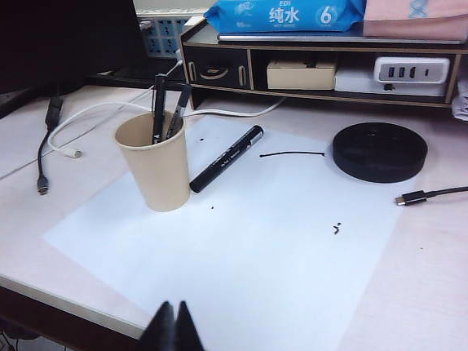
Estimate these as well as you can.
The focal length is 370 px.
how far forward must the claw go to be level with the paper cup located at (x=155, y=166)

24.9 cm

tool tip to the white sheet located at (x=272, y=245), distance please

26.8 cm

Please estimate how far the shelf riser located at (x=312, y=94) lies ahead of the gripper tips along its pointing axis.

41.6 cm

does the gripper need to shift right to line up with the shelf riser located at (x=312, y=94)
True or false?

true

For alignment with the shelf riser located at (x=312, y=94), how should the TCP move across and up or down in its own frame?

13.6 cm to the right, 10.2 cm down

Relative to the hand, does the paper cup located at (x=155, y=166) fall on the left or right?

left

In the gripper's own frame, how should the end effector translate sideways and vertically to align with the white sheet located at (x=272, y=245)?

6.3 cm to the right, 16.9 cm down

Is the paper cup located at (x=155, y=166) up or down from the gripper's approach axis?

down

